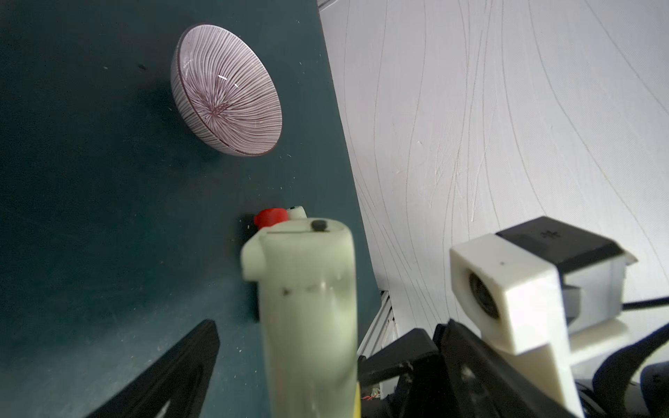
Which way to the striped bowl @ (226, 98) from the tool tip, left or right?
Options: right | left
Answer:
left
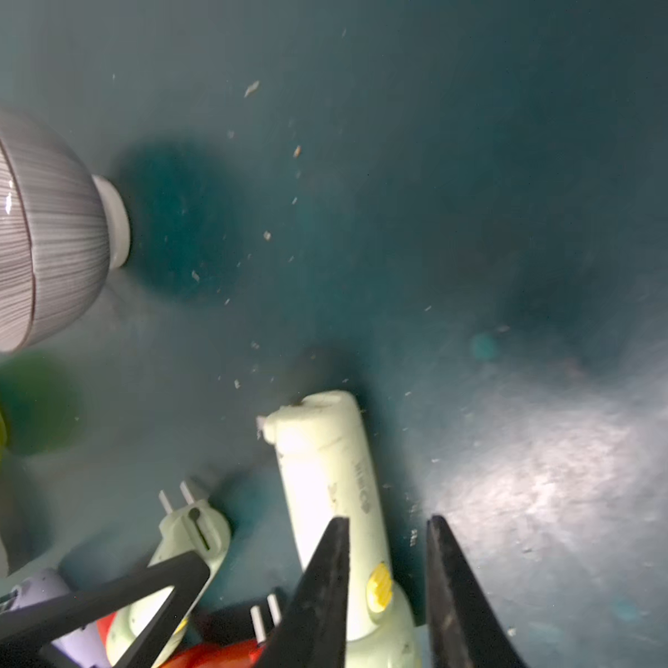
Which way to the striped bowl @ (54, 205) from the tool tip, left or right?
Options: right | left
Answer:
left
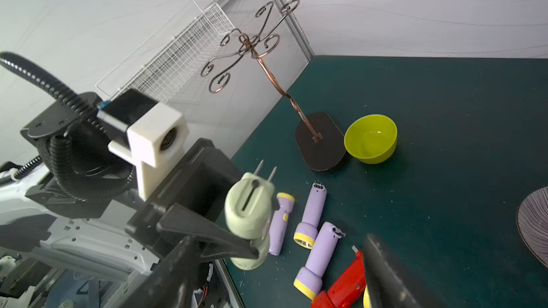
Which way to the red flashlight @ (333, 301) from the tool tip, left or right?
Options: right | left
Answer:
right
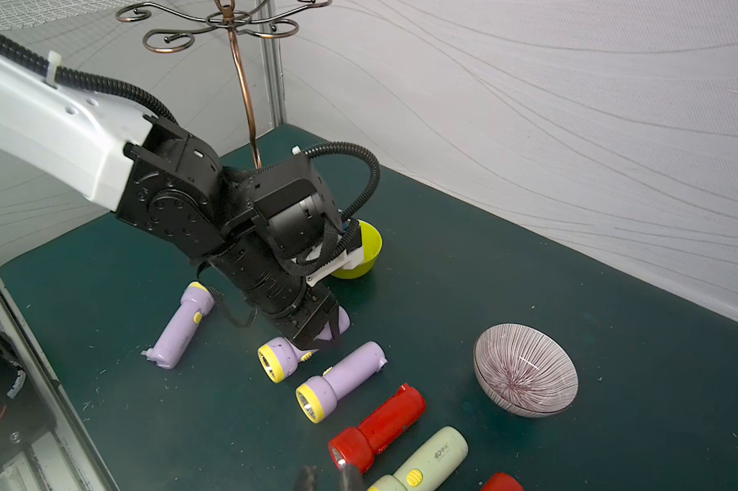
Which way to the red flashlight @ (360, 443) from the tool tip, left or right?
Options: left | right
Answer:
right
